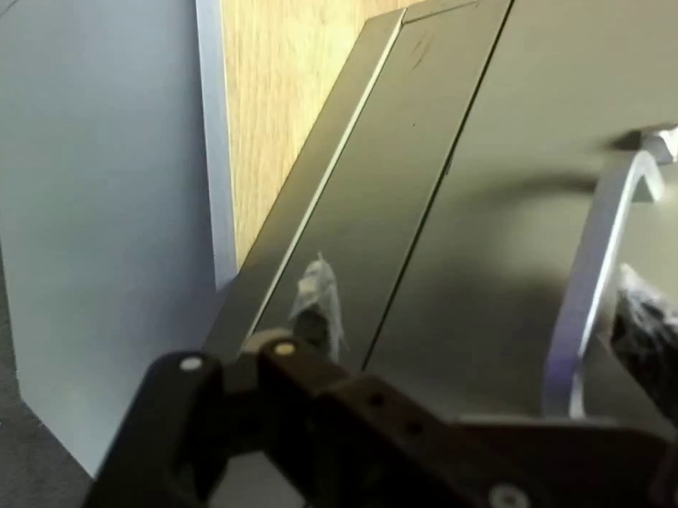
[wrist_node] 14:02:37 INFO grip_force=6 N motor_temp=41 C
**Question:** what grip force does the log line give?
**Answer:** the grip force is 6 N.

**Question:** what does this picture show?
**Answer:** it's a close-up from a robot gripper's camera, facing a greyish cabinet-like surface with a metal handle.

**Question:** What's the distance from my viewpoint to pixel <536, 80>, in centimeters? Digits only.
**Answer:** 24.4

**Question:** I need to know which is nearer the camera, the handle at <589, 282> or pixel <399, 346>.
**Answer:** handle at <589, 282>

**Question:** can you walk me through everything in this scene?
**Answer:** a dark robot gripper with screws along its top sits at the bottom of the view, and its finger tips look wrapped in something whitish and translucent. behind it is a greyish metal-looking surface with a curved handle on the right. on the left there's a flat grey panel, with some light wood showing between the two.

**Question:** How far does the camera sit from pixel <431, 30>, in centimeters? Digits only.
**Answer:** 32.7

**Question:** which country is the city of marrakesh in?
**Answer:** marrakesh is in morocco.

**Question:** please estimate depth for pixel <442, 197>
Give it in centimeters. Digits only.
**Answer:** 24.8

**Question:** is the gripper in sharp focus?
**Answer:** no, the gripper up close looks fairly blurry.

